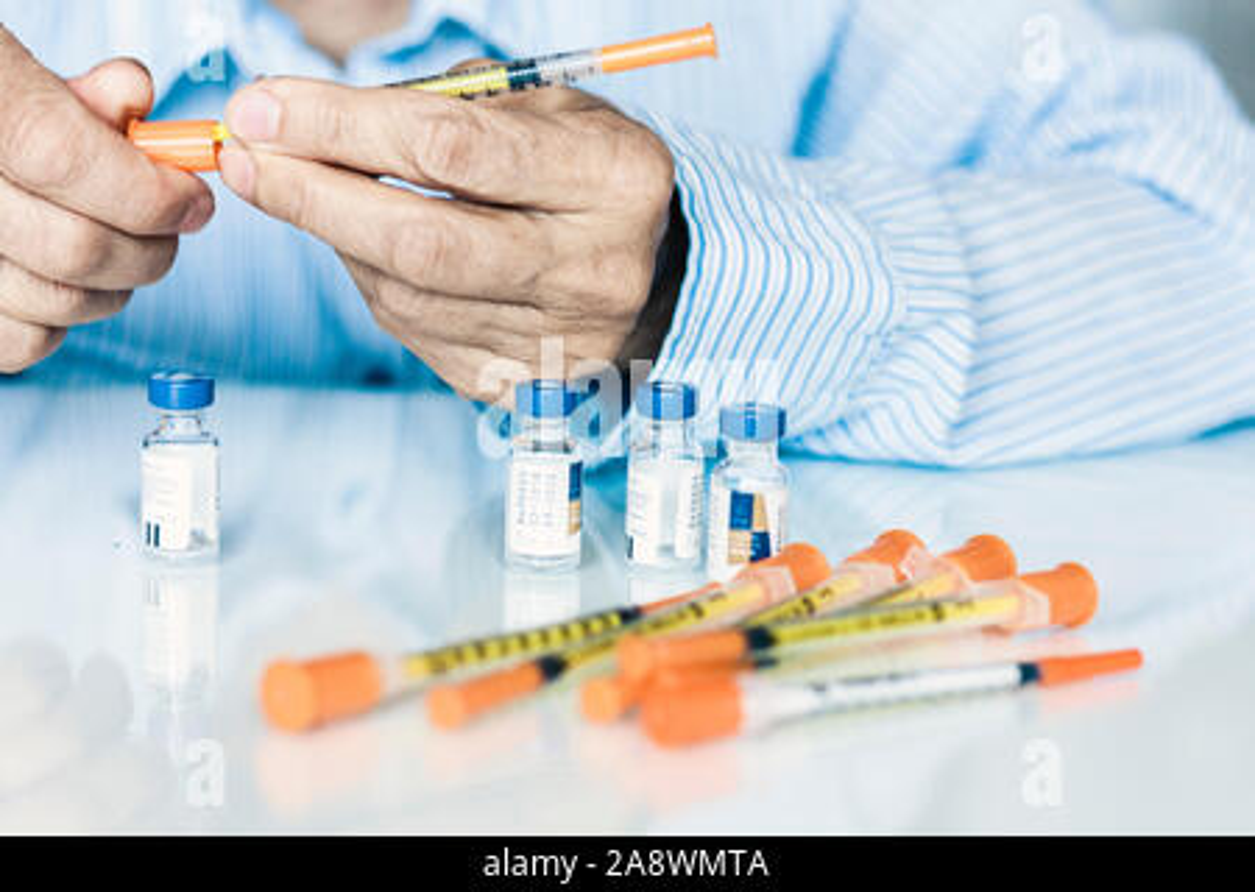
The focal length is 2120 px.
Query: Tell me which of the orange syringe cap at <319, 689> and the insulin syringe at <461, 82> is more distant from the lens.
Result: insulin syringe
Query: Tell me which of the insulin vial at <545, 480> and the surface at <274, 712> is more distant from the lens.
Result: insulin vial at <545, 480>
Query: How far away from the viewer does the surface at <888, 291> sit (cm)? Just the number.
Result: 62.6
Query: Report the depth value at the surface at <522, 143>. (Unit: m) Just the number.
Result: 0.519
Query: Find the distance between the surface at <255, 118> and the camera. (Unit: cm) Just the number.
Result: 50.2
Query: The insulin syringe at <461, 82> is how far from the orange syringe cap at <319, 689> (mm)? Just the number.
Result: 172
